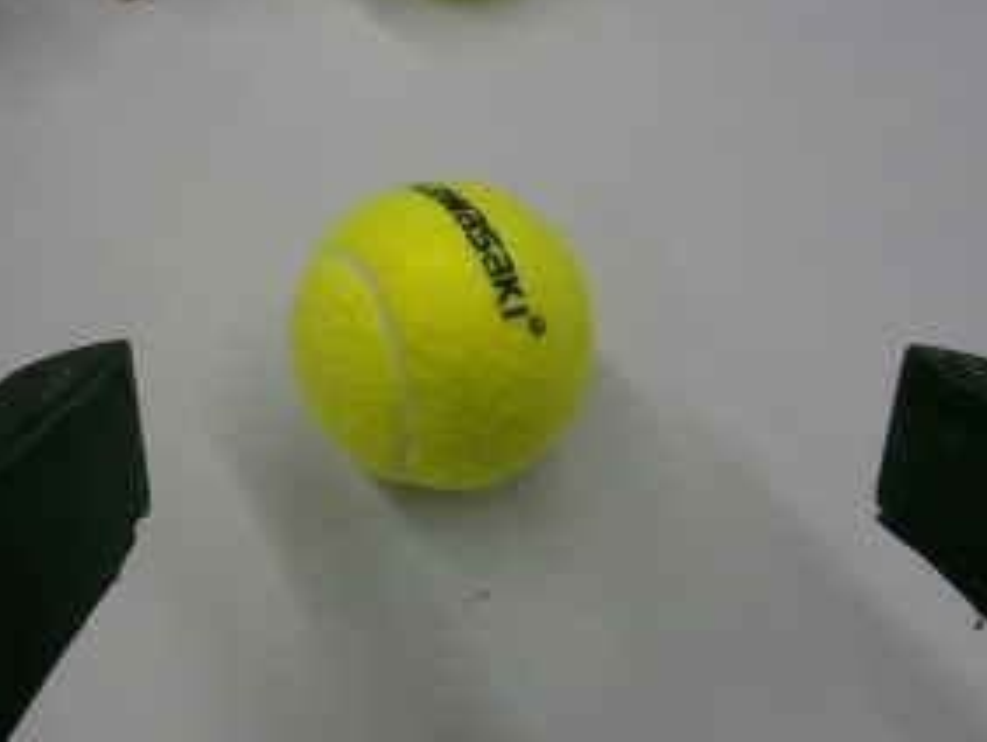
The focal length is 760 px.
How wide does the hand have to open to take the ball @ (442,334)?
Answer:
about 62 mm
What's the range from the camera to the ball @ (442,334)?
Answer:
about 137 mm
